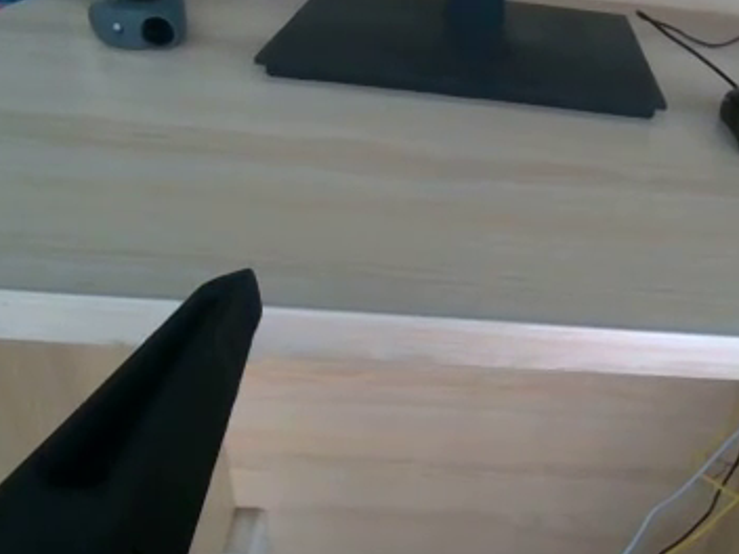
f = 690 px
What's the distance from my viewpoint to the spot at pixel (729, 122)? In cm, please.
about 34.0 centimeters
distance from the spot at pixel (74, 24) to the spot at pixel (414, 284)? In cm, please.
about 32.1 centimeters
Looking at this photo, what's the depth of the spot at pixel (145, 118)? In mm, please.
about 323 millimeters
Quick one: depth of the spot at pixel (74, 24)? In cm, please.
about 43.3 centimeters
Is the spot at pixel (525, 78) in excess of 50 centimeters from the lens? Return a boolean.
false
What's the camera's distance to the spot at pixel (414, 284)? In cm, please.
about 21.7 centimeters
